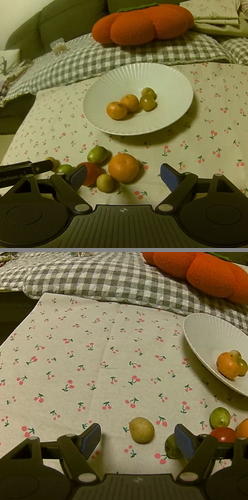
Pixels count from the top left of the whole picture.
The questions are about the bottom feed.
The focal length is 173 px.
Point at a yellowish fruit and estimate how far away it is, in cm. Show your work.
Position in the image: (141, 430)
Endpoints: (130, 433), (154, 427)
Span in pixels = √((154 - 130)² + (433 - 427)²) = 25 px
Physical span ≈ 2.5 cm
Distance from the camera = focal length × physical span / span in pixels = 173 × 2.5 / 25 = 17.3 cm
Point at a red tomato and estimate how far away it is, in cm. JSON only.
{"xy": [223, 434], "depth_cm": 16.6}
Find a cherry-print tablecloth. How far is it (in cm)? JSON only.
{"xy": [71, 359], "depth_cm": 22.9}
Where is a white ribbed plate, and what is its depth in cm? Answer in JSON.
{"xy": [210, 332], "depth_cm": 30.9}
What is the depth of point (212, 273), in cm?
31.0
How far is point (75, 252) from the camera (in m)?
0.398
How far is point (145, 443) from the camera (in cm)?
18.0
